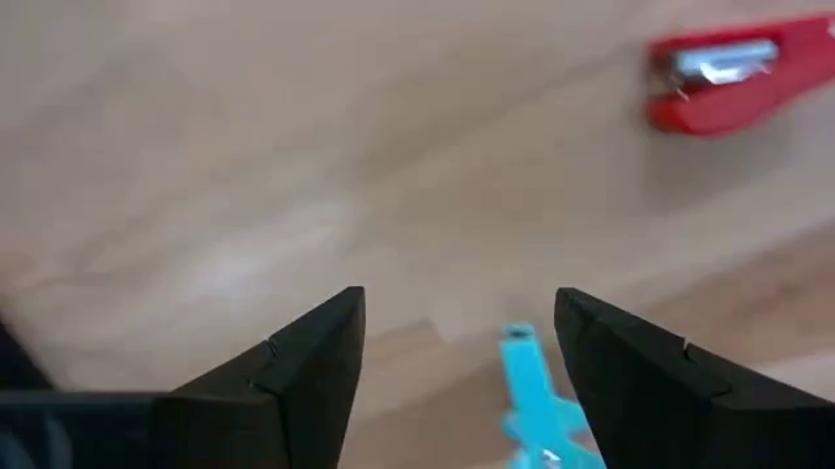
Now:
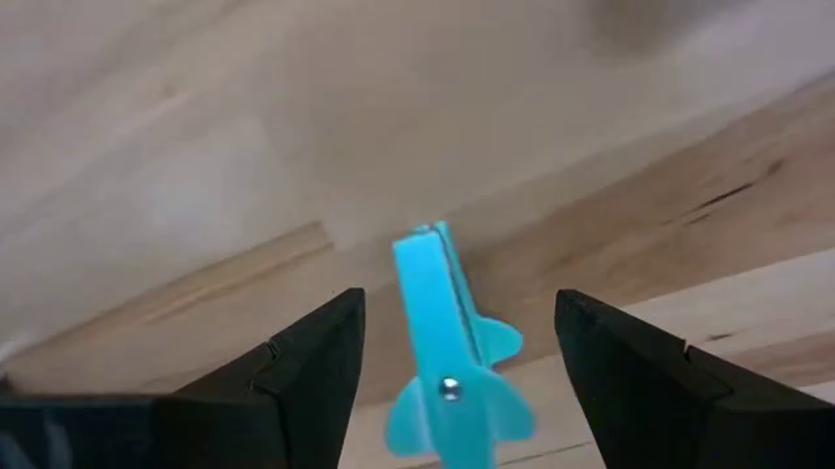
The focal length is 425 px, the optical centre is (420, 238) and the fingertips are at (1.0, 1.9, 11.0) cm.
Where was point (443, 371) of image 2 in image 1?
[544, 445]
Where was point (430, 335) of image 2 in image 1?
[536, 419]
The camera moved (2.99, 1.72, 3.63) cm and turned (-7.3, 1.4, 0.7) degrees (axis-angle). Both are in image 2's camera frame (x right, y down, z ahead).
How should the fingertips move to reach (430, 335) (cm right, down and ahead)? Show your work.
In image 1: (536, 419)
Lens distortion: small
With the camera's turn undone = (536, 419) rotated by (7.3, -1.4, -0.7) degrees = (522, 356)
Shift in x = 522 − 430 = 92 px
Pixels from centre = 522 − 420 = 102 px
Depth = (focal length × move right − pixels from centre × move ahead) ÷ shift = (425 × 2.99 − 102 × 3.63) ÷ 92 = (1270.75 − 370.26) ÷ 92 = 900.49 ÷ 92 = 9.8 cm
Right of the camera = (x − centre x) × depth ÷ focal length = (430 − 420) × 9.8 ÷ 425 = 0.2 cm
Down from the camera = (y − centre y) × depth ÷ focal length = (335 − 238) × 9.8 ÷ 425 = 2.2 cm
From the fingertips = (right, down, depth) − fingertips = (0.2, 2.2, 9.8) − (1.0, 1.9, 11.0) = (-0.8, 0.3, -1.2) cm
Between the fingers? yes
